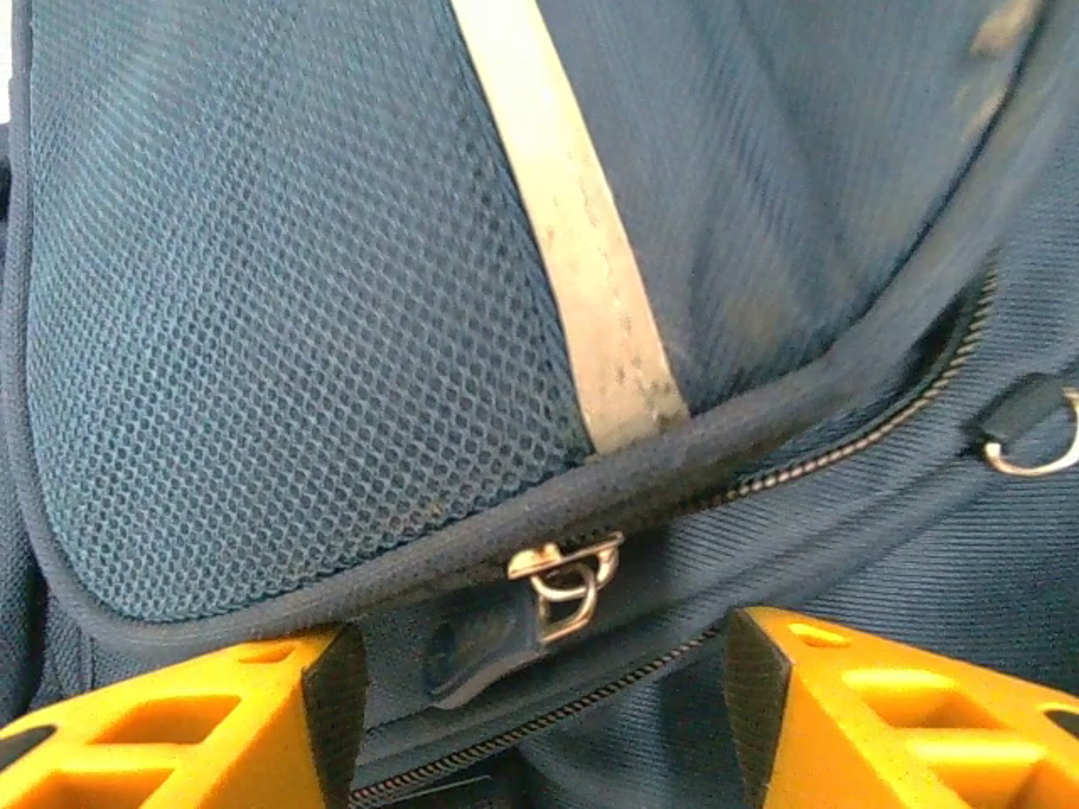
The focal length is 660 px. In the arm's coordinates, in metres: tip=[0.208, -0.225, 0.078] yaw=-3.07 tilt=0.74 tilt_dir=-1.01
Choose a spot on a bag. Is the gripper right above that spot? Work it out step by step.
Bag: pixel (523, 337)
Spot straight below the gripper: (538, 640)
Offset right in the image ≈ 0.008 m, after correcting for the viewing angle (in raw pixels, the point is left of the landing spot)
Offset up in the image ≈ 0.038 m
Image right, in the arm's axes = (cos(yaw), sin(yaw)) = (cos(-3.07), sin(-3.07)) = (-0.997, -0.072)
Image up, in the arm's axes = (-sin(yaw), cos(yaw)) = (0.072, -0.997)
Move = offset right × image right + offset up × image up = 0.008 × (-0.997, -0.072) + 0.038 × (0.072, -0.997) = (-0.005, -0.038) m
Goal = tip + move = (0.208, -0.225) + (-0.005, -0.038) = (0.203, -0.263) m
Length of the move = √((-0.005)² + (-0.038)²) = 0.038 m
Lined up (within 0.02 m)? 0.038 ≥ 0.02, so no
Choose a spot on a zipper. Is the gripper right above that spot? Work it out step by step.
Zipper: pixel (533, 563)
Spot straight below the gripper: (538, 640)
Offset right in the image ≈ 0.006 m
Offset up in the image ≈ 0.012 m
Image right, in the arm's axes = (cos(yaw), sin(yaw)) = (cos(-3.07), sin(-3.07)) = (-0.997, -0.072)
Image up, in the arm's axes = (-sin(yaw), cos(yaw)) = (0.072, -0.997)
Move = offset right × image right + offset up × image up = 0.006 × (-0.997, -0.072) + 0.012 × (0.072, -0.997) = (-0.005, -0.012) m
Goal = tip + move = (0.208, -0.225) + (-0.005, -0.012) = (0.203, -0.237) m
Length of the move = √((-0.005)² + (-0.012)²) = 0.013 m
Lined up (within 0.02 m)? 0.013 < 0.02, so yes
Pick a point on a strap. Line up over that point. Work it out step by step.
Strap: pixel (628, 388)
Spot straight below the gripper: (538, 640)
Offset right in the image ≈ 0.019 m
Offset up in the image ≈ 0.031 m
Image right, in the arm's axes = (cos(yaw), sin(yaw)) = (cos(-3.07), sin(-3.07)) = (-0.997, -0.072)
Image up, in the arm's axes = (-sin(yaw), cos(yaw)) = (0.072, -0.997)
Move = offset right × image right + offset up × image up = 0.019 × (-0.997, -0.072) + 0.031 × (0.072, -0.997) = (-0.017, -0.032) m
Goal = tip + move = (0.208, -0.225) + (-0.017, -0.032) = (0.191, -0.257) m
Length of the move = √((-0.017)² + (-0.032)²) = 0.036 m
Lined up before the move (within 0.02 m)? 0.036 ≥ 0.02, so no
